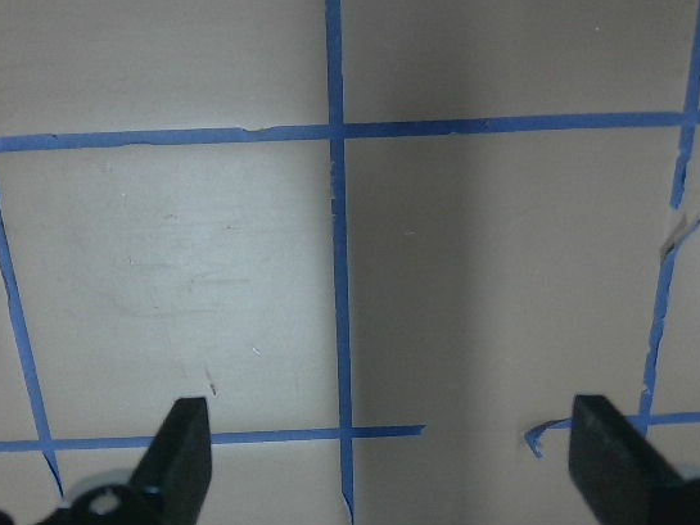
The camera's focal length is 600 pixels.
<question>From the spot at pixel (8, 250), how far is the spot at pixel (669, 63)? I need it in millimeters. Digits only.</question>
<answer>474</answer>
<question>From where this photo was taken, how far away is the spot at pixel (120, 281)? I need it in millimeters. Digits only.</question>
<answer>439</answer>
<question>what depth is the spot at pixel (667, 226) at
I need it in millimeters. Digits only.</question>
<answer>435</answer>
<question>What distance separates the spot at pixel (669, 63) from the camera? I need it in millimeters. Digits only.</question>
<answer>398</answer>
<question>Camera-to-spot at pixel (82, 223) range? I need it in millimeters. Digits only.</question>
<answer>424</answer>
